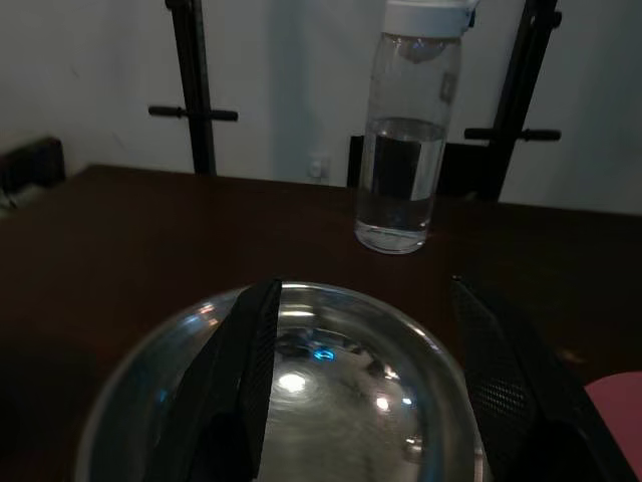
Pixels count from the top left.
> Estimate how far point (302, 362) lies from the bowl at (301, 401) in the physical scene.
About 2.4 centimetres, straight-line.
